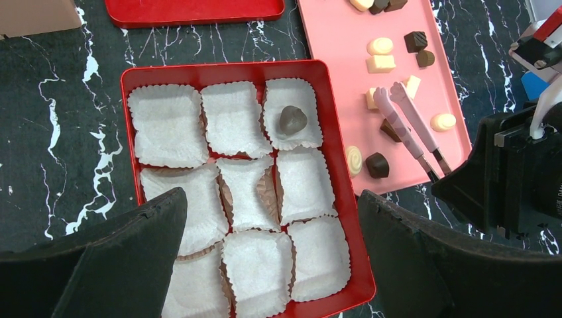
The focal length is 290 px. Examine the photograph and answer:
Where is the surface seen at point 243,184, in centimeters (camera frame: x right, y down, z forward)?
(-3.4, 2.4, 30.6)

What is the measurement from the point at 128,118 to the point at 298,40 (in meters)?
0.230

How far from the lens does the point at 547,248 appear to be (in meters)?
0.446

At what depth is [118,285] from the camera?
3.35 inches

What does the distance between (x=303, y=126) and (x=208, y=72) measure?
116mm

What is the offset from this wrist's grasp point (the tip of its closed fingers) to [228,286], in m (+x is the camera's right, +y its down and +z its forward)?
(-0.042, 0.101, 0.123)

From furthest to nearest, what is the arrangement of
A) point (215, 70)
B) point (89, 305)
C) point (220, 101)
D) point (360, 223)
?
point (220, 101) → point (215, 70) → point (360, 223) → point (89, 305)

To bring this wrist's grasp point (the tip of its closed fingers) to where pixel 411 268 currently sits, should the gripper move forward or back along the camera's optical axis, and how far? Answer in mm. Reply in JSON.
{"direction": "back", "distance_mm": 59}

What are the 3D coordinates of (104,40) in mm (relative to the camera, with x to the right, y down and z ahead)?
(-178, -126, 294)

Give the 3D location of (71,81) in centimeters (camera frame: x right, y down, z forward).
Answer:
(-20.2, -8.0, 27.9)

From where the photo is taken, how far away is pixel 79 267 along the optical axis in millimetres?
68

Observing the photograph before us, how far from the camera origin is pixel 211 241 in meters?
0.284

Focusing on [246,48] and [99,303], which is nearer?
[99,303]

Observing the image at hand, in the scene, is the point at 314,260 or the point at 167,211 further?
the point at 314,260

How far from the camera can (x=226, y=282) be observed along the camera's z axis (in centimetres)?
27.3

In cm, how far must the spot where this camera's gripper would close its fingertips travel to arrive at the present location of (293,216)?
16.7

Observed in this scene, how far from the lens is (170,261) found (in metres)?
0.126

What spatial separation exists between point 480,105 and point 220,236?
0.445m

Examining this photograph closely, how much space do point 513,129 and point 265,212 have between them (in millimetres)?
224

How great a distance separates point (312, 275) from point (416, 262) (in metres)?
0.248

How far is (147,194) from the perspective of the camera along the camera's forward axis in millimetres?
279

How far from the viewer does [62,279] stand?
6.3 cm

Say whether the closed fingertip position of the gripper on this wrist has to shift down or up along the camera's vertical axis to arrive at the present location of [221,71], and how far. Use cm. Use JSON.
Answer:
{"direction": "up", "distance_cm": 10.6}

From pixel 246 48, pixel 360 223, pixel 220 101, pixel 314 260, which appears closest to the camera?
pixel 360 223

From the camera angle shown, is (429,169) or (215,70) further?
(429,169)

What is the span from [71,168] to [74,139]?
0.028m

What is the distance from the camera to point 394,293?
0.104m
